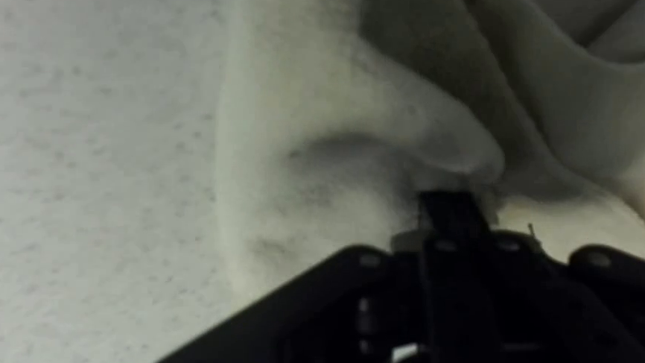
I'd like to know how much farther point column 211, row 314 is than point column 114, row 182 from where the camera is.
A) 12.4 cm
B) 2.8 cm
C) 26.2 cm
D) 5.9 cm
D) 5.9 cm
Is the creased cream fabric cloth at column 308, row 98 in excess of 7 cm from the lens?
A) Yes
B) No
A) Yes
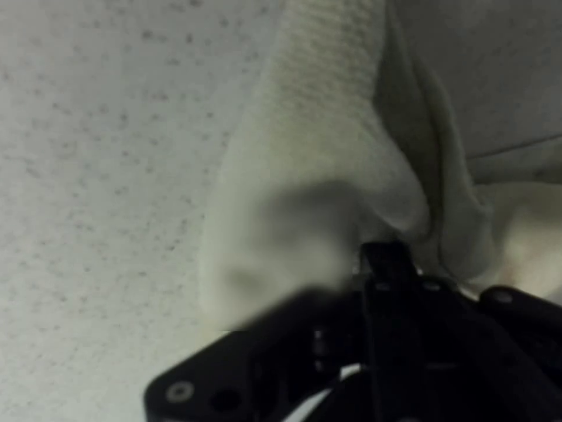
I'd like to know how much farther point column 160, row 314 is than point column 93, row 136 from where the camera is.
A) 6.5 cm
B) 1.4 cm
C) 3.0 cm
A) 6.5 cm
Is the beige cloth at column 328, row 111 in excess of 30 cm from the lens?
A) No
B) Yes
A) No
